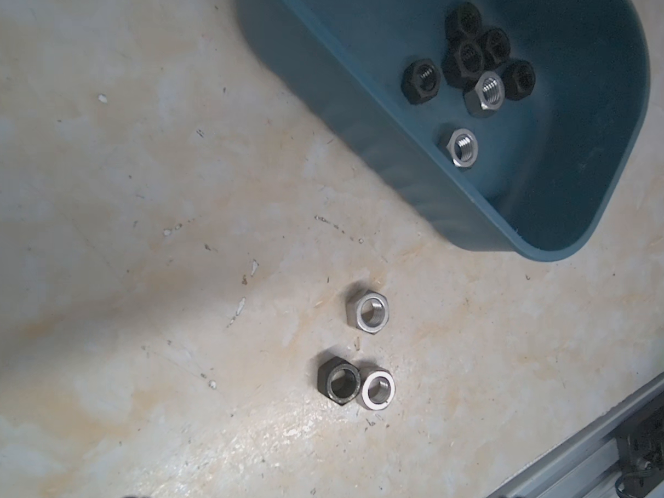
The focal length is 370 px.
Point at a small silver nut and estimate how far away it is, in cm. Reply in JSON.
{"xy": [367, 308], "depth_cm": 23.4}
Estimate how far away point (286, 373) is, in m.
0.217
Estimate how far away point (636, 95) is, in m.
0.228
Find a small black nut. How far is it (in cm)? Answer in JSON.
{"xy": [422, 78], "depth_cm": 23.4}
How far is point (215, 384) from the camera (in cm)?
20.3
